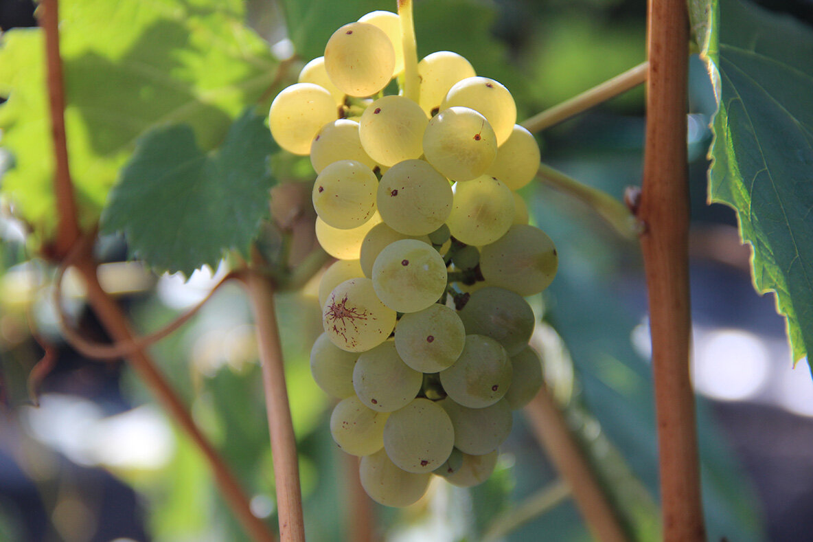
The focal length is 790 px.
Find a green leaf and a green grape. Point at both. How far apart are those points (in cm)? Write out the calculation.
Green leaf: at (193, 196), depth ~ 21.9 cm
Green grape: at (414, 198), depth ~ 16.3 cm
Gap across the image ~ 6.1 cm
Depth gap = 21.9 - 16.3 = 5.6 cm
Total distance = sqrt(gap across the image**2 + depth gap**2) = sqrt(6.1**2 + 5.6**2) = 8.3 cm
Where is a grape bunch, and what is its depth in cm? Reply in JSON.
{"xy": [419, 255], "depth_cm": 16.0}
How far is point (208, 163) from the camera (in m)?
0.223
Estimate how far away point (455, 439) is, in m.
0.175
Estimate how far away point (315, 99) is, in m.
0.182
